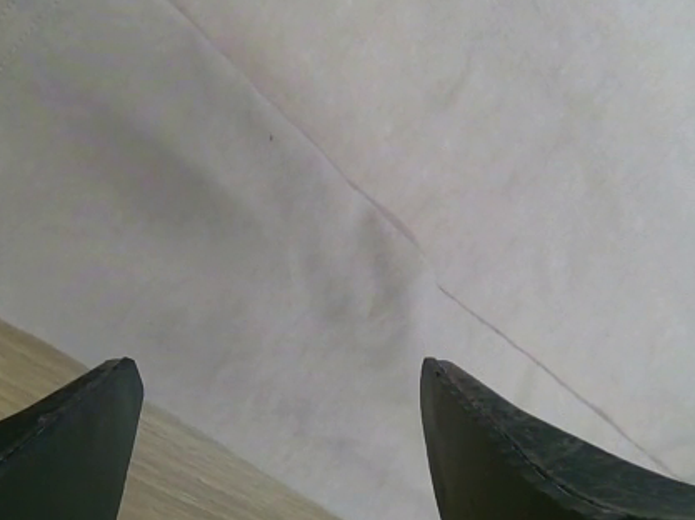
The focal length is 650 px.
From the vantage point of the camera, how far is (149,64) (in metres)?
0.182

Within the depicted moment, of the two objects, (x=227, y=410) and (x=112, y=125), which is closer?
(x=112, y=125)

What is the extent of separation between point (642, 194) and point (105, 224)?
0.615 ft

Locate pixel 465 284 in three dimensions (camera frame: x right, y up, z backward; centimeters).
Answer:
(4.2, -0.9, -23.4)

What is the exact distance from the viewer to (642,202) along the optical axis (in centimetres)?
24.6

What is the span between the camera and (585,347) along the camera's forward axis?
259mm

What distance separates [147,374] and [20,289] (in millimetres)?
47

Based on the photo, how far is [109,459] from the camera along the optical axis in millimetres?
126

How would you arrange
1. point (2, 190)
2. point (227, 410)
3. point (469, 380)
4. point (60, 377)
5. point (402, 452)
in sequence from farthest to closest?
point (402, 452), point (227, 410), point (60, 377), point (2, 190), point (469, 380)

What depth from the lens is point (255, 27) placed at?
0.188 metres

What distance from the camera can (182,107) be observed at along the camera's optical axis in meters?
0.188

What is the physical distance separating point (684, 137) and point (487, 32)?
88mm

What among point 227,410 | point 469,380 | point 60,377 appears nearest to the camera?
point 469,380

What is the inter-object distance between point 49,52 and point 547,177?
162 millimetres

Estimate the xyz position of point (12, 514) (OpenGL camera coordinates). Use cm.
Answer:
(-4.6, -3.5, -8.4)

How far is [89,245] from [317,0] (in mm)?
98

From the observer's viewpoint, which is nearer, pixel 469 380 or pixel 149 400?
pixel 469 380

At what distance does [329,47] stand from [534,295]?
11.6cm

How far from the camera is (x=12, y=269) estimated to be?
18.6cm

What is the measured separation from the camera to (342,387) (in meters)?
0.232

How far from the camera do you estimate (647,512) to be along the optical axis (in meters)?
0.065

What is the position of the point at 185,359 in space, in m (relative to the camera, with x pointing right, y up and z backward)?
(-0.053, -0.033, -0.211)

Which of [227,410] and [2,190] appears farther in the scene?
[227,410]
